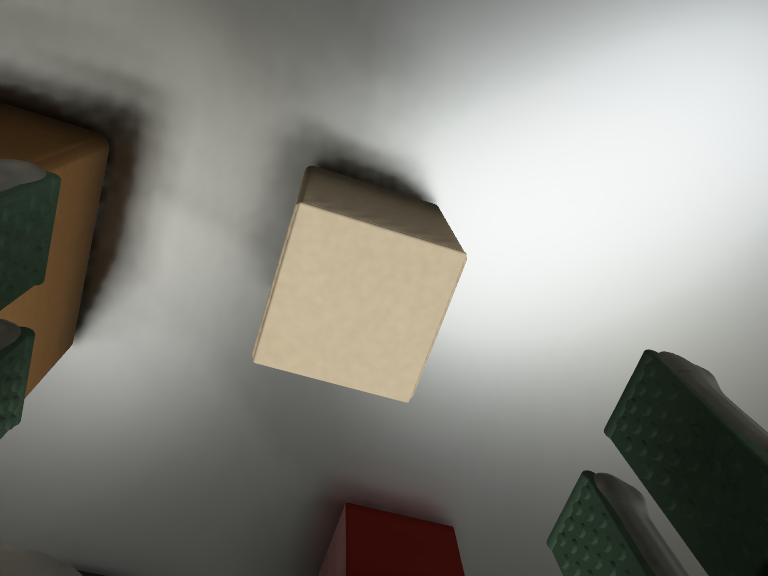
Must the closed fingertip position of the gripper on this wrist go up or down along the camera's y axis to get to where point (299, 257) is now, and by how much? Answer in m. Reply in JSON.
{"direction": "up", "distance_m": 0.034}

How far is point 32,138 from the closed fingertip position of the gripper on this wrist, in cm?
28.2

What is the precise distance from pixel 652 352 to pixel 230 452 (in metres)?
0.400

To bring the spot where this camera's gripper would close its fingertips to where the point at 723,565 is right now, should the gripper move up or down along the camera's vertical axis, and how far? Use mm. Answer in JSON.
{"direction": "down", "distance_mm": 23}

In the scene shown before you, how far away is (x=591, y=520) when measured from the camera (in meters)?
0.130

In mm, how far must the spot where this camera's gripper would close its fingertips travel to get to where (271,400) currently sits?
347

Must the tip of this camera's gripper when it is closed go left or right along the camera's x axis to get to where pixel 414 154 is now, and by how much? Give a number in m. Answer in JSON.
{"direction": "right", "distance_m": 0.028}

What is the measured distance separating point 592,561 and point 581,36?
1.114 feet

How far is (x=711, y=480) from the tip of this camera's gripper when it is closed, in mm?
67

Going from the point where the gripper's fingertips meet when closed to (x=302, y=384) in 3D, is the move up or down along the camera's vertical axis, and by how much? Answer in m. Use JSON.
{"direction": "down", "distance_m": 0.050}

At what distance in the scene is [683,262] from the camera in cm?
44.3

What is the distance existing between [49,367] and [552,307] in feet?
1.077

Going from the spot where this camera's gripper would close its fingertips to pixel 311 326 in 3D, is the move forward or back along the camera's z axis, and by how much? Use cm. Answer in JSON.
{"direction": "forward", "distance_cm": 20.4}

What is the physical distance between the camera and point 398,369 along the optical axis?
34.3 centimetres

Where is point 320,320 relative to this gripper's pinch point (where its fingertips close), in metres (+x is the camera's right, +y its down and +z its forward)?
(-0.023, -0.002, 0.203)

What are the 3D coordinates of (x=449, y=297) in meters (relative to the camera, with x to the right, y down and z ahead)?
(0.033, 0.005, 0.331)

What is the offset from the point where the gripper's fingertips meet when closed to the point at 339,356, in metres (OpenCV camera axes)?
(-0.014, 0.017, 0.211)

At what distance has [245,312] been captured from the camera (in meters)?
0.436

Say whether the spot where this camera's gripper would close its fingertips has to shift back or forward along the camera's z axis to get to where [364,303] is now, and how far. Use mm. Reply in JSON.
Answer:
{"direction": "forward", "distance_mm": 201}

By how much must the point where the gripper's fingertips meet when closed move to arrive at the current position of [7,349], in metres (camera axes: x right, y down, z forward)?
(-0.055, -0.008, -0.017)
